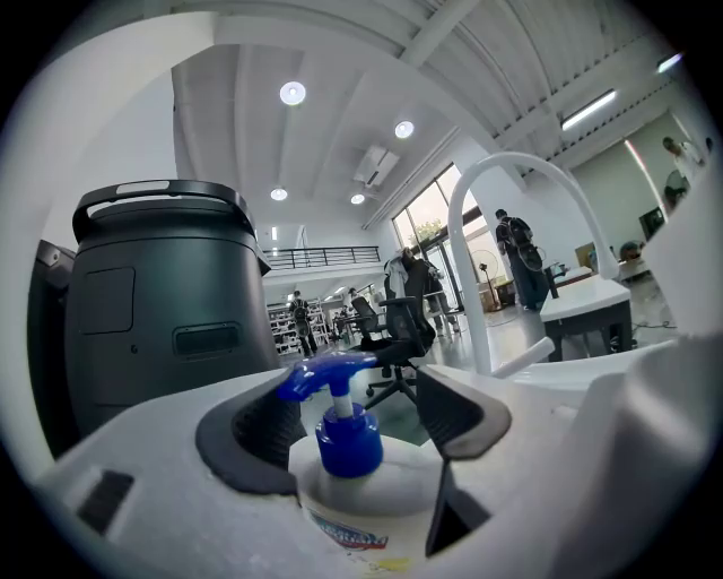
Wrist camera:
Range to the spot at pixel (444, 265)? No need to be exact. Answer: Its depth is about 202 in.
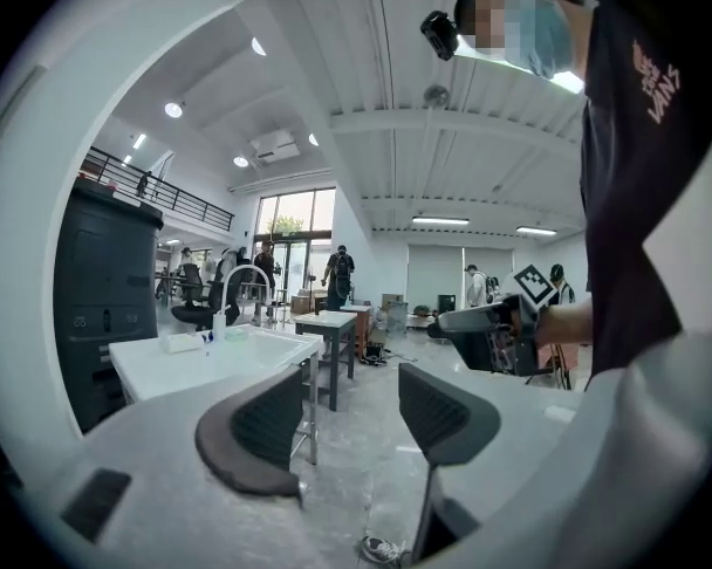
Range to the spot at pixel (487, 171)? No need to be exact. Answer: Its depth is about 80 in.
